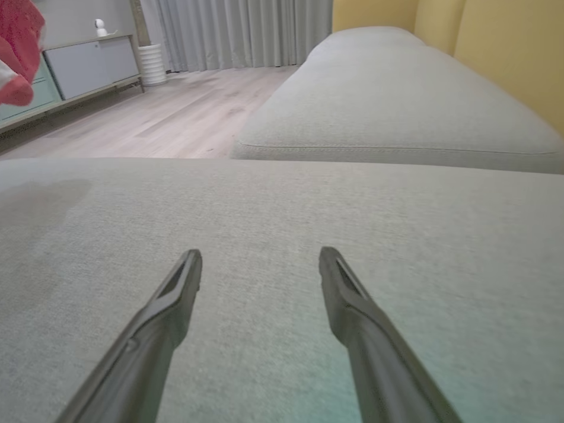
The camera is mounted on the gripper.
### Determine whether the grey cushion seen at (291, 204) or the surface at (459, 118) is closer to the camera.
grey cushion seen at (291, 204)

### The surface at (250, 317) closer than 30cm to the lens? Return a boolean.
true

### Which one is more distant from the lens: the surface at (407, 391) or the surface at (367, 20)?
surface at (367, 20)

